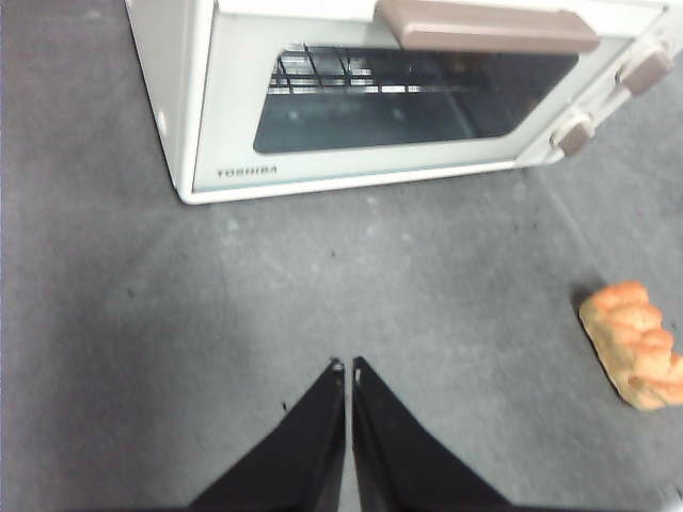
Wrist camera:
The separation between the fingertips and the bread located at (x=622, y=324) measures 34.7 cm.
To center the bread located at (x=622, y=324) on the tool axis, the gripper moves 22.3 cm right and 11.9 cm down.
